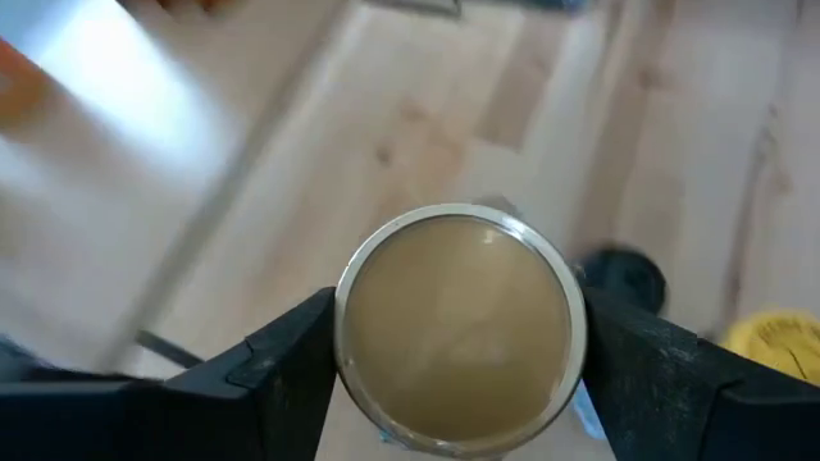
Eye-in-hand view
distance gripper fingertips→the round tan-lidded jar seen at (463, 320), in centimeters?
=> About 1.2 centimeters.
